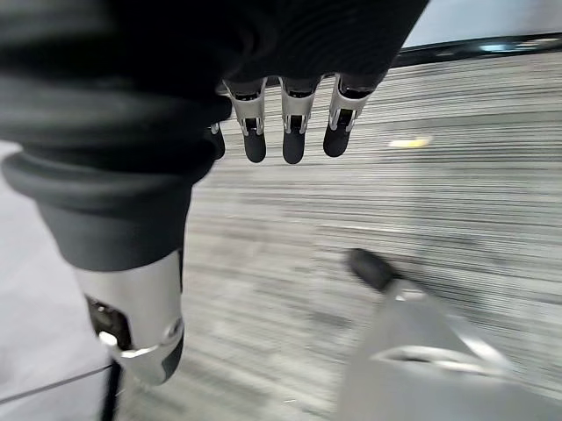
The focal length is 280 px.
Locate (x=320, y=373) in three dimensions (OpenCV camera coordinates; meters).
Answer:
(0.112, 0.321, 0.591)

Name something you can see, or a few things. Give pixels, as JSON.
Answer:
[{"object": "small yellow scrap", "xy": [408, 141]}]

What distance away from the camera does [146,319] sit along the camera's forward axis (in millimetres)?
79

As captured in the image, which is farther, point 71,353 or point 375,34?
point 71,353

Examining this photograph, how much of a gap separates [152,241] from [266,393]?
0.690 m

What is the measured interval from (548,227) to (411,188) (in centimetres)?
23.1

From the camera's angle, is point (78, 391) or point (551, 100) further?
point (78, 391)

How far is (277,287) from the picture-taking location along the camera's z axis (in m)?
0.672

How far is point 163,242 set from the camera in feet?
0.233

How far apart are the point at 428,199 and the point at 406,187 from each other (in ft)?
0.161

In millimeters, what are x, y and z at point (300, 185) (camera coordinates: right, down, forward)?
(84, -95, 696)

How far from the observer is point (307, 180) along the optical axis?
69.1cm

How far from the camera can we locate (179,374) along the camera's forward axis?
2.503 feet

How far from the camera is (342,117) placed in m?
0.144

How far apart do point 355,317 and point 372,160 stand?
1.146 feet

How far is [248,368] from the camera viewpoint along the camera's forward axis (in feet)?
2.200

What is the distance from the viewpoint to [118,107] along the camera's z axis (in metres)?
0.047

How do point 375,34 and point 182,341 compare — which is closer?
point 375,34
